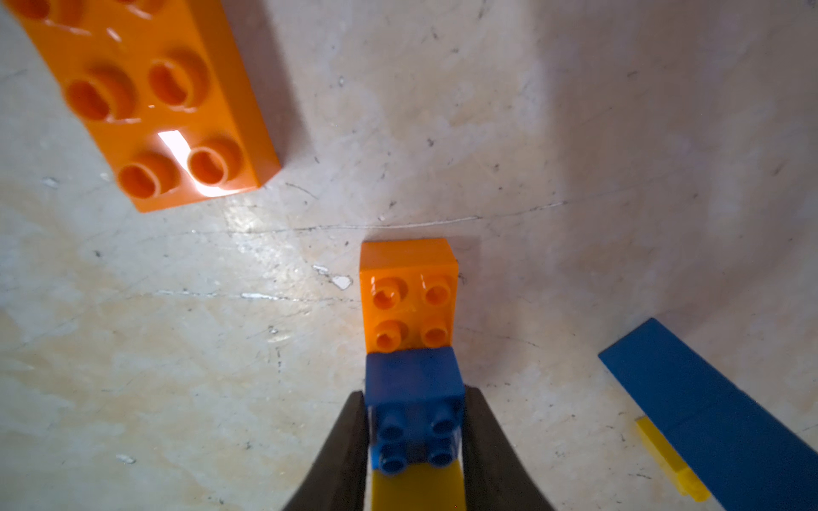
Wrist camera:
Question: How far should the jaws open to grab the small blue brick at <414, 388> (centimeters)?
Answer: 2.8 cm

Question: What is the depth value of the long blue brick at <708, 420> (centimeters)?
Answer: 10.8 cm

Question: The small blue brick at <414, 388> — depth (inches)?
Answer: 3.3 in

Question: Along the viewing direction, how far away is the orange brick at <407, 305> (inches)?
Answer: 3.6 in

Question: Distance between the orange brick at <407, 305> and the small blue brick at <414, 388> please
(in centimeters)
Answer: 2.3 cm

